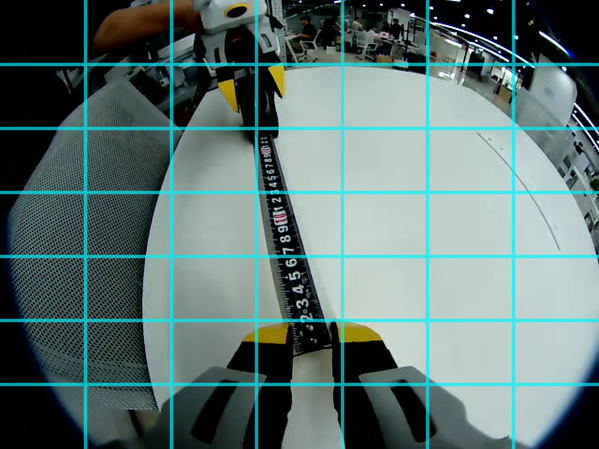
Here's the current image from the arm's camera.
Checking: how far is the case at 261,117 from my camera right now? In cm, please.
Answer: 20.9 cm
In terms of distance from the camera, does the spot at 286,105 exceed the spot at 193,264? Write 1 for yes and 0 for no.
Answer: 1
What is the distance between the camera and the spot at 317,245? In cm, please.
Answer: 16.1 cm
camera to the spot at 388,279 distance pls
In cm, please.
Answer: 14.2 cm
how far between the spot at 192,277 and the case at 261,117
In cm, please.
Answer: 19.4 cm
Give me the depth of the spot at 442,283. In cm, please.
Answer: 13.5 cm
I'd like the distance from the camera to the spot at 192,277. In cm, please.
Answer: 15.0 cm
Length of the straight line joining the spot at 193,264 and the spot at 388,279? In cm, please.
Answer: 16.6 cm
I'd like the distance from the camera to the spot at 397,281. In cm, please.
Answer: 14.0 cm
